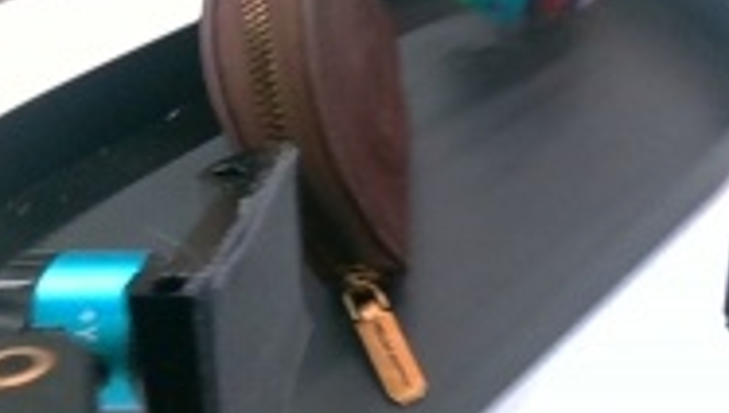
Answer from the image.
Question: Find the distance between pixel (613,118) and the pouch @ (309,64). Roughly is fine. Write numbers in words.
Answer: Thirteen centimetres.

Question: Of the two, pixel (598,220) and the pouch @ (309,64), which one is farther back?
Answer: Pixel (598,220).

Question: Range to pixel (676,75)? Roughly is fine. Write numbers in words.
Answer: Thirty centimetres.

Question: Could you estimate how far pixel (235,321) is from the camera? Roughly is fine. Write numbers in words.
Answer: Eight centimetres.

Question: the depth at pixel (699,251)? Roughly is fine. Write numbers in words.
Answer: Twenty-four centimetres.

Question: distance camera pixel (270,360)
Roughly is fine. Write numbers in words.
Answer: Ten centimetres.

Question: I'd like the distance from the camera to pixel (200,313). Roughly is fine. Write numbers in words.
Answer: Eight centimetres.

